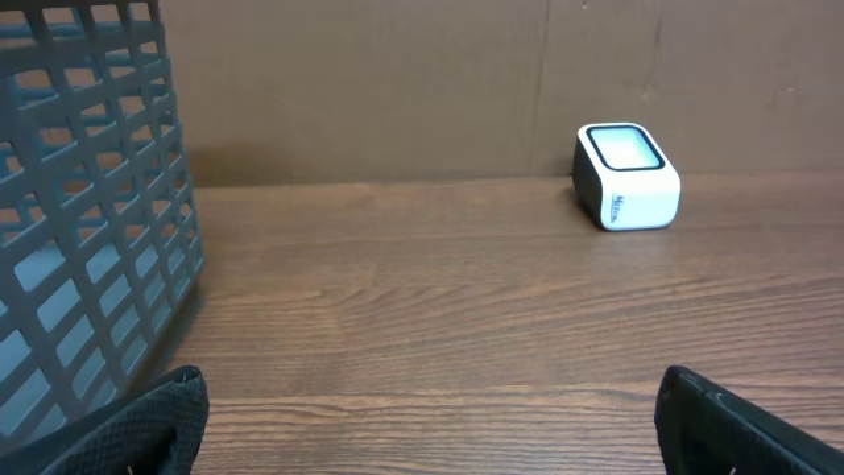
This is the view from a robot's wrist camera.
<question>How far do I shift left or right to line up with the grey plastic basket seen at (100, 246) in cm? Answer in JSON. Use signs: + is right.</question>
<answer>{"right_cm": -17.3}</answer>
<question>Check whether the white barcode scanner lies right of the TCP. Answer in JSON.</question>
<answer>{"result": true}</answer>
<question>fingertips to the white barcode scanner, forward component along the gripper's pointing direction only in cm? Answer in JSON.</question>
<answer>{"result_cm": 37.2}</answer>
